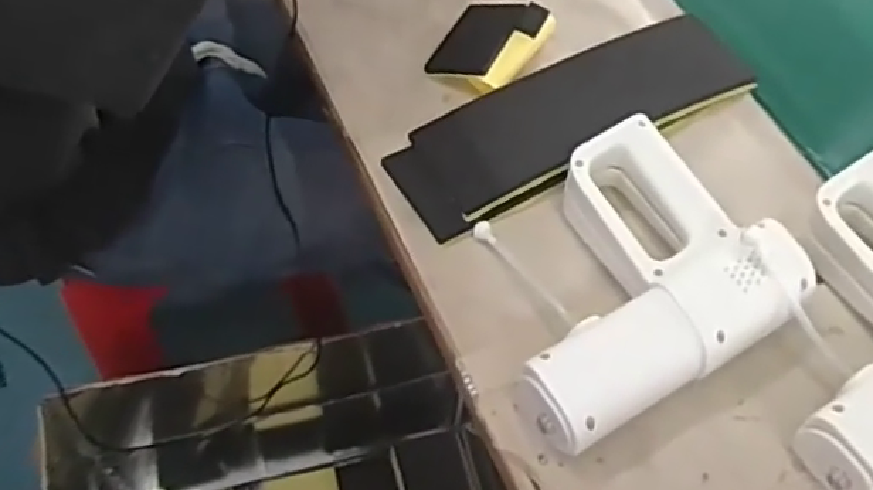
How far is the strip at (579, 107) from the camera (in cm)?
68.3
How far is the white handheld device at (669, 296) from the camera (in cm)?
56.7
